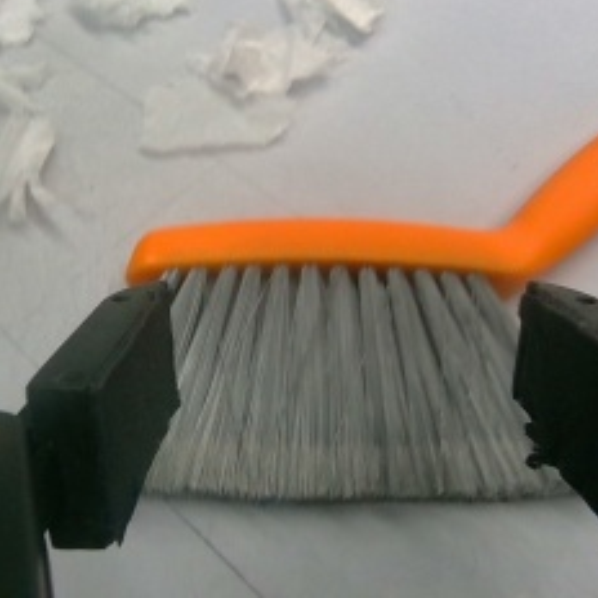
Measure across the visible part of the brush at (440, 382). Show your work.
Real span ≈ 7.8 cm
Endpoints: (399, 221), (470, 498)
Span in the image = √((470 − 399)² + (498 − 221)²) = 286 px
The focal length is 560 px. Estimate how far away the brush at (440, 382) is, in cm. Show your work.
Depth = focal length × real span ÷ span in the image = 560 × 7.8 ÷ 286 = 15.3 cm
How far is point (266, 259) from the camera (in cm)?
16.2
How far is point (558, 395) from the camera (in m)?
0.086
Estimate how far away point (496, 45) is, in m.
0.239
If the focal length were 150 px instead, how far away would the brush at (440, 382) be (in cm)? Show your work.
Depth = focal length × real span ÷ span in the image = 150 × 7.8 ÷ 286 = 4.1 cm
